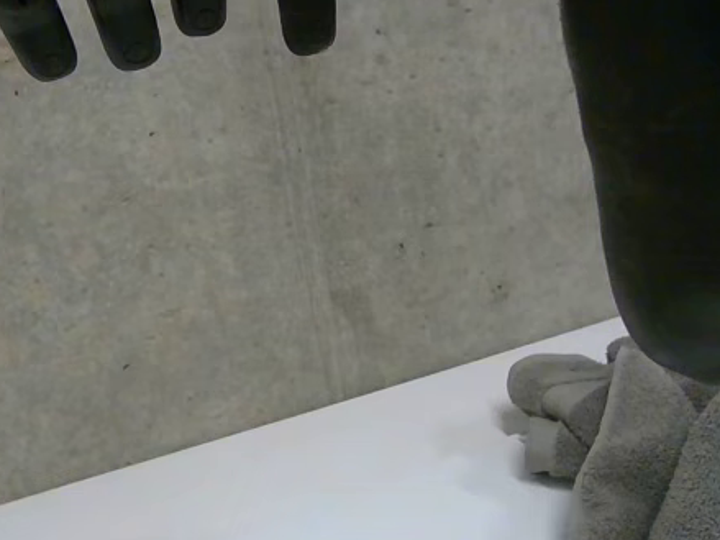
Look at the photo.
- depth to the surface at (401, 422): 64.1 centimetres
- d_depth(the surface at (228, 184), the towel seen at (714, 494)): 25.6 centimetres
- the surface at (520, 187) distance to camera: 74.7 centimetres
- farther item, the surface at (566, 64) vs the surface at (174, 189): The surface at (566, 64)
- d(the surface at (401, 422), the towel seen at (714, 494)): 31.1 centimetres
